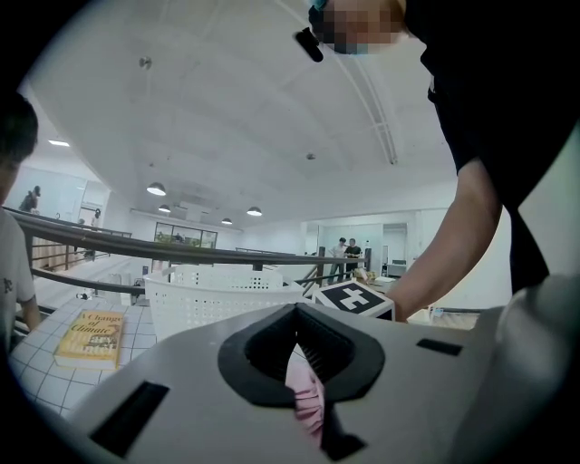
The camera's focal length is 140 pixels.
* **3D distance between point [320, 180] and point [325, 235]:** 2.38 m
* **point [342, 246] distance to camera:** 4.51 m
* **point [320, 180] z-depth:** 4.20 m
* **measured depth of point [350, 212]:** 3.54 m
